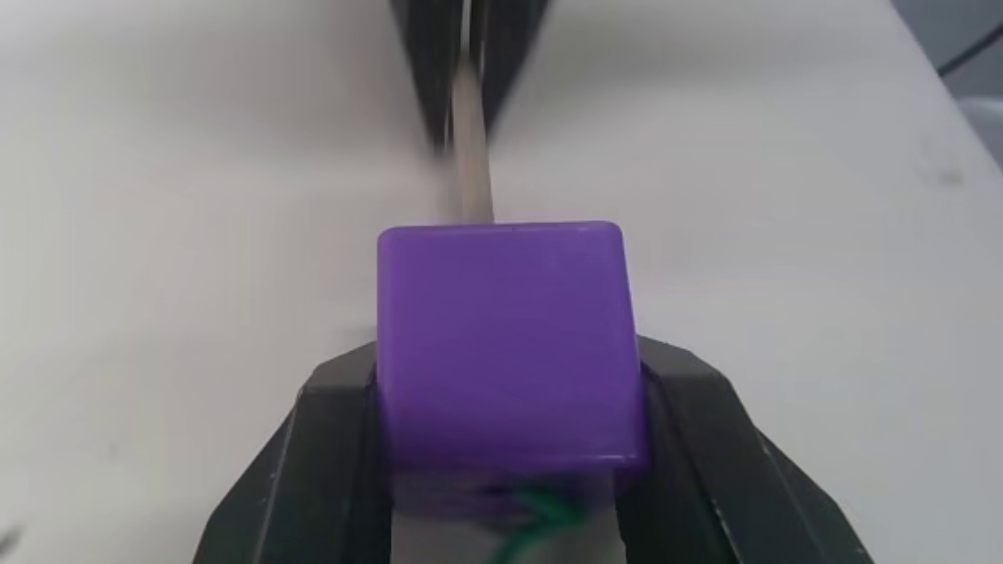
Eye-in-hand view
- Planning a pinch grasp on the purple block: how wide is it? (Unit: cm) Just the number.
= 2.8
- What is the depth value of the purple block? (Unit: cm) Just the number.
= 7.6
